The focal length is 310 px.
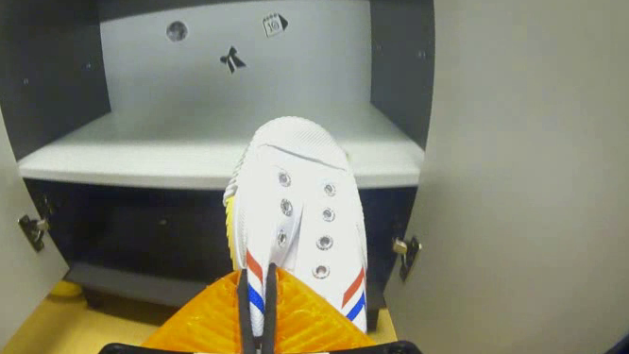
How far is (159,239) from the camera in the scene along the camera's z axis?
411 mm

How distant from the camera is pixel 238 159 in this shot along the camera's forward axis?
0.284m

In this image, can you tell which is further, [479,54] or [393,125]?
[393,125]

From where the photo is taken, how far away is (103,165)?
0.258m

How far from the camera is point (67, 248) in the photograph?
0.317 meters

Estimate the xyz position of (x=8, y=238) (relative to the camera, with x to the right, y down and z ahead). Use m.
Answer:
(-0.347, 0.101, 0.208)

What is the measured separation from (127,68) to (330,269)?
498 mm

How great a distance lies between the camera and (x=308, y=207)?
0.546 ft

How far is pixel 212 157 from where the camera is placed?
28.6 centimetres

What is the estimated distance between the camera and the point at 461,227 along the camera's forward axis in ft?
0.697

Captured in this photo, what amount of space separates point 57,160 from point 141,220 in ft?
0.701

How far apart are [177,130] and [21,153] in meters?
0.221

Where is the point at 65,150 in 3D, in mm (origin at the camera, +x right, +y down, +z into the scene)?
(-315, -30, 286)

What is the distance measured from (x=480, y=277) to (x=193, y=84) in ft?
1.597

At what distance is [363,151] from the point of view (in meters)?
0.304

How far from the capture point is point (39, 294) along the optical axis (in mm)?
242

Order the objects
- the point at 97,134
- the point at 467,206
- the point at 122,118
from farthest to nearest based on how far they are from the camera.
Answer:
the point at 122,118
the point at 97,134
the point at 467,206

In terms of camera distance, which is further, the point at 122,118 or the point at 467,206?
the point at 122,118

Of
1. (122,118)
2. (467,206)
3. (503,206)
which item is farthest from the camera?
(122,118)

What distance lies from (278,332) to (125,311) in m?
0.464

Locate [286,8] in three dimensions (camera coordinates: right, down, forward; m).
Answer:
(-0.032, -0.296, 0.397)

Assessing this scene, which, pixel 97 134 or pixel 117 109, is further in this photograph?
pixel 117 109

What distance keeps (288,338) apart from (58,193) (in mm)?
406
